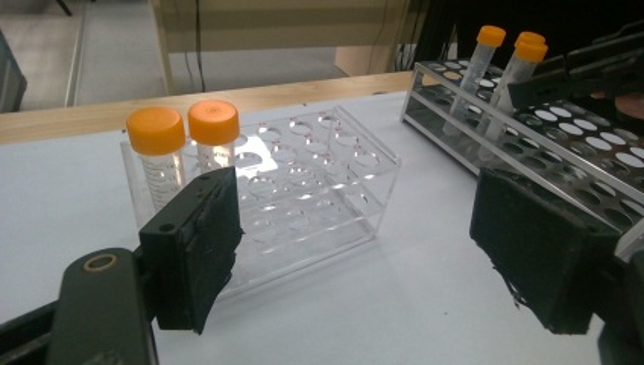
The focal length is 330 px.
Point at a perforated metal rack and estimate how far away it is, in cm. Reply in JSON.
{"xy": [564, 146], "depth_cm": 25.2}
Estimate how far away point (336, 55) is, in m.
2.33
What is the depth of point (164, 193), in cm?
14.5
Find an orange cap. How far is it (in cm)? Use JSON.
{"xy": [155, 123], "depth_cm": 12.7}
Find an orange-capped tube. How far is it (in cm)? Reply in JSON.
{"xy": [213, 114], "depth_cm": 13.7}
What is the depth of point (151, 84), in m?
1.88
